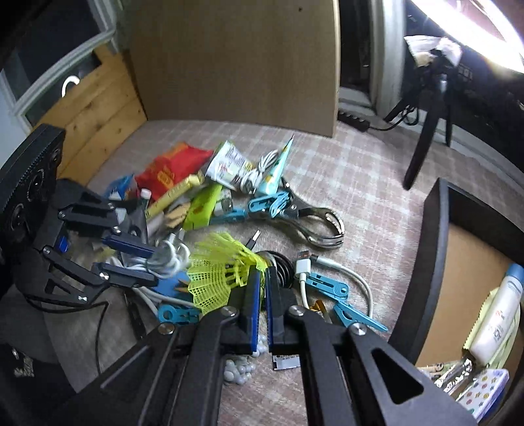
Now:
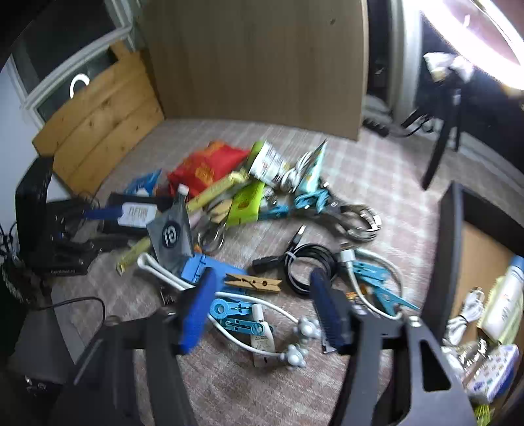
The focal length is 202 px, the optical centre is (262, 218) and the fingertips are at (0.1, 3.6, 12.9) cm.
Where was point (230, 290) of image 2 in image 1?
[180, 297]
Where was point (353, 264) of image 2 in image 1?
[308, 276]
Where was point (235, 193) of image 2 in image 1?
[194, 196]
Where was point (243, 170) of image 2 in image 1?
[200, 173]
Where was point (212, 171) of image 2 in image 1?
[173, 174]
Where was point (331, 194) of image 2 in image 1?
[293, 196]
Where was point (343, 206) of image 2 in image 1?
[304, 210]
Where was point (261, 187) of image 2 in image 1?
[218, 189]
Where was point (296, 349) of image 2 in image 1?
[242, 360]
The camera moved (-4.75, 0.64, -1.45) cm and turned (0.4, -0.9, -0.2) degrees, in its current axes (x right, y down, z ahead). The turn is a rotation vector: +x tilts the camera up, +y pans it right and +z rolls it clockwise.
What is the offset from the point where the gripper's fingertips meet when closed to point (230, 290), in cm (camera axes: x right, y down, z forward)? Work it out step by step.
Same point in image 1: (180, 297)
Lens distortion: too large to triangulate
Depth ~ 20.5 cm
Right of the camera ~ -3.5 cm
Down from the camera ~ 7.7 cm
From the fingertips = (right, down, depth) - fingertips = (-3.5, 7.7, 20.5) - (0.1, 3.6, 12.9) = (-3.6, 4.1, 7.6) cm
Between the fingers? no
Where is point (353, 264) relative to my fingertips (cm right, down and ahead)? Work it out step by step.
Same point in image 1: (308, 276)
Lens distortion: too large to triangulate
Depth ~ 18.6 cm
Right of the camera ~ 9.3 cm
Down from the camera ~ 4.7 cm
From the fingertips = (right, down, depth) - fingertips = (9.3, 4.7, 18.6) - (0.1, 3.6, 12.9) = (9.2, 1.1, 5.7) cm
Between the fingers? no
